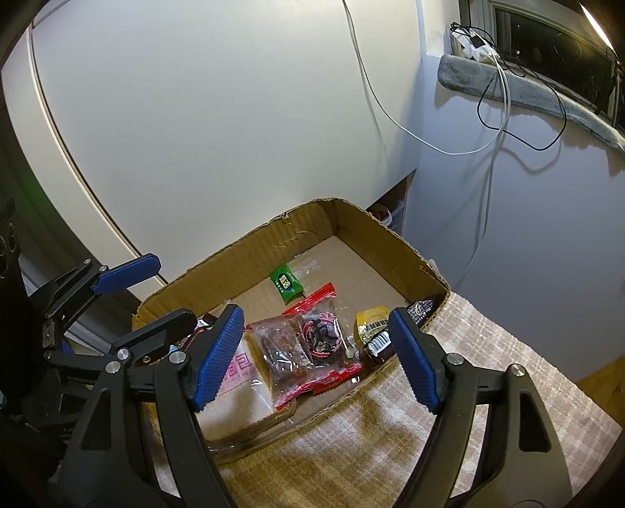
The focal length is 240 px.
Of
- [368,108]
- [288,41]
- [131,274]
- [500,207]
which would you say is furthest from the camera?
[500,207]

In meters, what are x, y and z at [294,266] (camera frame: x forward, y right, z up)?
(0.271, -0.021, -0.022)

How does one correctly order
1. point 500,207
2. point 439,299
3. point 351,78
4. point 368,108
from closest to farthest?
point 439,299, point 351,78, point 368,108, point 500,207

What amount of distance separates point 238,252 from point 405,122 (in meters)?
0.45

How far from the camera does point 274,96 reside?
245 mm

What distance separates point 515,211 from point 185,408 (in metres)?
0.64

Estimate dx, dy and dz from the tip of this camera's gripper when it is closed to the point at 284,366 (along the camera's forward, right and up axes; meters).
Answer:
(0.021, -0.021, -0.045)

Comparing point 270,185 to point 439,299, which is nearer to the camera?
point 439,299

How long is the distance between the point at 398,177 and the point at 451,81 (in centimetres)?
27.7

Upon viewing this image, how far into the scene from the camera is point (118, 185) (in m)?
0.17

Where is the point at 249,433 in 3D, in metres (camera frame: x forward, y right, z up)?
(0.143, -0.051, -0.147)

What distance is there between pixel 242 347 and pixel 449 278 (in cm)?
76.0

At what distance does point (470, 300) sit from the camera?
68.4 centimetres

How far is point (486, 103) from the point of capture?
13.06 inches

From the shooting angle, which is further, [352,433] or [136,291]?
[136,291]

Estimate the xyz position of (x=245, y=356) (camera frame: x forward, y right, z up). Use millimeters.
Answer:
(169, -53, -85)

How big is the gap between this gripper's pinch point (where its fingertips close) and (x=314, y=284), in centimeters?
12.3

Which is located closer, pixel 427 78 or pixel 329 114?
pixel 329 114

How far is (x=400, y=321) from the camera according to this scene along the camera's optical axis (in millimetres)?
99

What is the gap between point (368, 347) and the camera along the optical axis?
155 millimetres

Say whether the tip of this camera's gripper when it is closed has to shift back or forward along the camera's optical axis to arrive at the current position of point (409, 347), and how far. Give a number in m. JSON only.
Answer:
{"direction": "back", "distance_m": 0.045}

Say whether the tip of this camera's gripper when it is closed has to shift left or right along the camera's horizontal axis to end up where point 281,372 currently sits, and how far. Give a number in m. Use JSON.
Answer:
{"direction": "left", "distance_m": 0.022}

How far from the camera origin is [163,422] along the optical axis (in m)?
0.04

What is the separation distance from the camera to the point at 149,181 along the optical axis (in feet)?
0.65

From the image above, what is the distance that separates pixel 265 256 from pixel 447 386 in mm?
223

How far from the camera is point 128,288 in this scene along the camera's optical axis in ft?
0.73

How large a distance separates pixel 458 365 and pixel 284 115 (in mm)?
305
